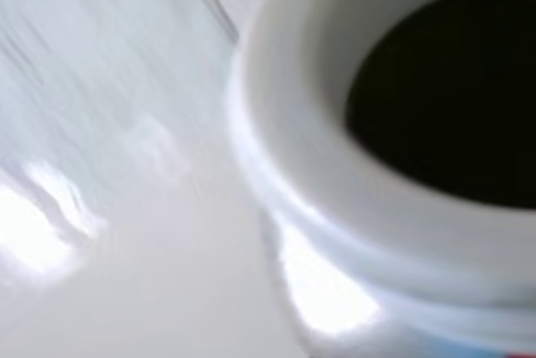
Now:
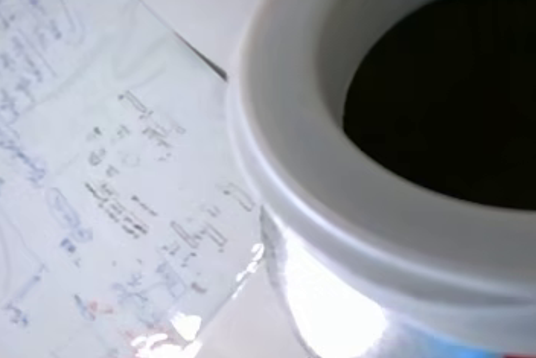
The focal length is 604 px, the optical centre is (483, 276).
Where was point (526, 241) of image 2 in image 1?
moved
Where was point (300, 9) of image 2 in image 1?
moved
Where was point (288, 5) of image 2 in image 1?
moved
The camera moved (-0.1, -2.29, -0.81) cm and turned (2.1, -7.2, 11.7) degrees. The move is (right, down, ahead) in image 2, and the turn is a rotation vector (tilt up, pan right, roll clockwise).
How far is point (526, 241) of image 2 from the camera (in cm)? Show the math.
Match in image 1: it moved, so can't triangulate
Estimated depth ≈ 4.8 cm
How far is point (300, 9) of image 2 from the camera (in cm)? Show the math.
Match in image 1: it moved, so can't triangulate
Estimated depth ≈ 6.1 cm
